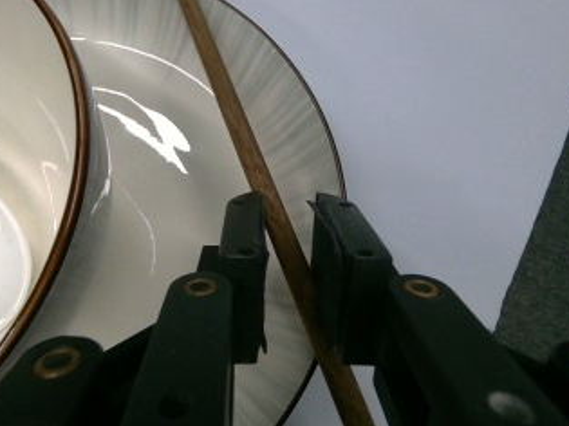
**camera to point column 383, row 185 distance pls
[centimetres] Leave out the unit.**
16.0

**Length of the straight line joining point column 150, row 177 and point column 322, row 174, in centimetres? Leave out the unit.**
5.9

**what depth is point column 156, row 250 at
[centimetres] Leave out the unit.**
12.9

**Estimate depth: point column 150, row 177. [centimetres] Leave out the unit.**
13.2

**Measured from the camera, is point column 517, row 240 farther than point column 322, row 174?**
yes

